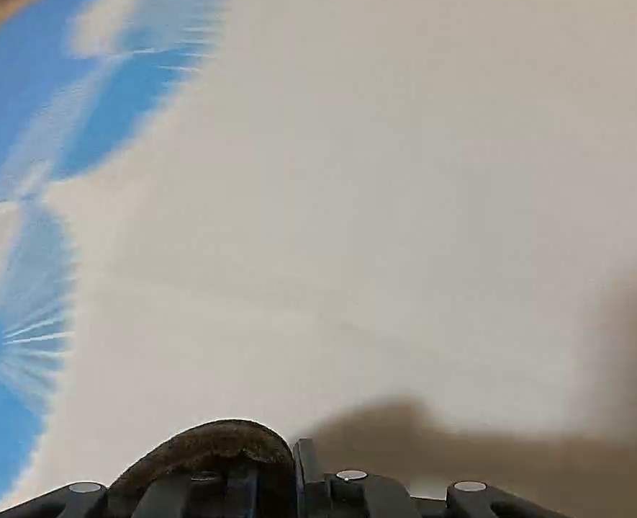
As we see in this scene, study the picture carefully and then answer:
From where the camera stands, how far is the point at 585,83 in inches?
6.28

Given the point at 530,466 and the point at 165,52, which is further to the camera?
the point at 165,52

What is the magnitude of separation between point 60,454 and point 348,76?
0.710ft

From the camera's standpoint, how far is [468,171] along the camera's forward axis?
0.176 meters

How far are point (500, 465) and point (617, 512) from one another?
1.44 inches

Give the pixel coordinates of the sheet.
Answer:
[428, 165]

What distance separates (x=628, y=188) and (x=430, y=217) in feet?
0.218

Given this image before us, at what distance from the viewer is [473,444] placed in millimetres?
143

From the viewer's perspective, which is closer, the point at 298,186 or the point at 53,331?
the point at 298,186

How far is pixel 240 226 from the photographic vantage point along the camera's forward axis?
8.66 inches

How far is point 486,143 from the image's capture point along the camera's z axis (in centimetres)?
17.5

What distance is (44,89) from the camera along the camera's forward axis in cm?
42.1

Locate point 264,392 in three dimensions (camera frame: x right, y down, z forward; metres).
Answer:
(-0.018, 0.046, 0.181)

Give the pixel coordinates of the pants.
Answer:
(227,442)

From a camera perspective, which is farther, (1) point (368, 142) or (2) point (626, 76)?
(1) point (368, 142)

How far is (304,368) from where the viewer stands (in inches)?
6.96

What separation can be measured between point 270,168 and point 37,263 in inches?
7.01

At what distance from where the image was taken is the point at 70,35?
1.437 feet

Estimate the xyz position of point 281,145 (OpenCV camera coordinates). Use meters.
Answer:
(-0.015, -0.048, 0.226)
